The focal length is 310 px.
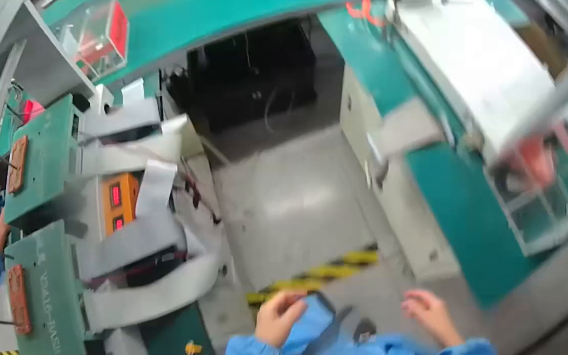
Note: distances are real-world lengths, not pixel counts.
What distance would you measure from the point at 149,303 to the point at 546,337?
5.164 feet

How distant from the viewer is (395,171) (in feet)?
2.960

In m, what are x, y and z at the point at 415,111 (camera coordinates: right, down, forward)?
(0.340, -0.176, 0.752)

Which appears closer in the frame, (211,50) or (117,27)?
(117,27)

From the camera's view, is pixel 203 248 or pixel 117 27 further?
pixel 117 27

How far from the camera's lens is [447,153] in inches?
27.83

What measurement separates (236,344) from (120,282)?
416 millimetres

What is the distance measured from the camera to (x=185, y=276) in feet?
2.306

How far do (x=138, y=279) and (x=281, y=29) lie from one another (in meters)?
1.274

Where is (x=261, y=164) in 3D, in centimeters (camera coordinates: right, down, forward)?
(-11.4, -6.7, 158.0)

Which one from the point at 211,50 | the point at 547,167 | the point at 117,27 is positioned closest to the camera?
the point at 547,167

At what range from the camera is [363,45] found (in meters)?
0.883

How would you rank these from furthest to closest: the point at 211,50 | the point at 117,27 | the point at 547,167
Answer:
the point at 211,50 → the point at 117,27 → the point at 547,167

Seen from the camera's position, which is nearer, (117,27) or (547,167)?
(547,167)

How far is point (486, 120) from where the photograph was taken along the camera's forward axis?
0.667 metres

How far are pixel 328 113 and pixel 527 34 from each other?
109.5 cm

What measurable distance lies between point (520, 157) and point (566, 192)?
27.2cm

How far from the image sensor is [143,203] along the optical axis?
71.8 centimetres

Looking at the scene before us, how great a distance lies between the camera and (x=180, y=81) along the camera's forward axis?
1.595 metres

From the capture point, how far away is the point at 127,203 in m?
0.713

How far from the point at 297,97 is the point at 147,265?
113.1 centimetres

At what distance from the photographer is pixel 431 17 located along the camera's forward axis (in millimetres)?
798

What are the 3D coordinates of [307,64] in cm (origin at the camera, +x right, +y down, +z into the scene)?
(10.6, -56.7, 148.5)
